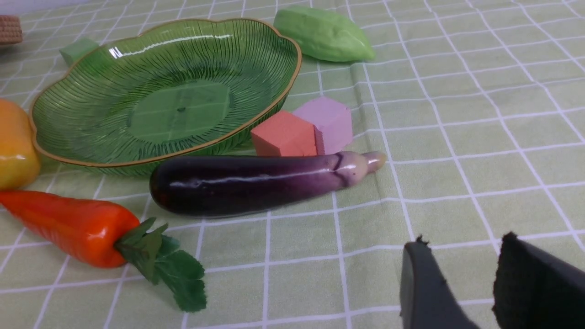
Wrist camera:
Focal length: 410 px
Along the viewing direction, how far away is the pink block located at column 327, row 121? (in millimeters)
That's 316 millimeters.

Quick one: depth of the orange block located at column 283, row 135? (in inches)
Depth: 12.1 inches.

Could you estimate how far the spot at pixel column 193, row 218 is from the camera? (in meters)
About 0.306 meters.

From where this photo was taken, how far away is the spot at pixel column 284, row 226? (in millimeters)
It's 287 millimeters away.

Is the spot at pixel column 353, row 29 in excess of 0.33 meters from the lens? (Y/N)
Y

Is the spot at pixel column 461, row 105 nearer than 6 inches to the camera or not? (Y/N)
N

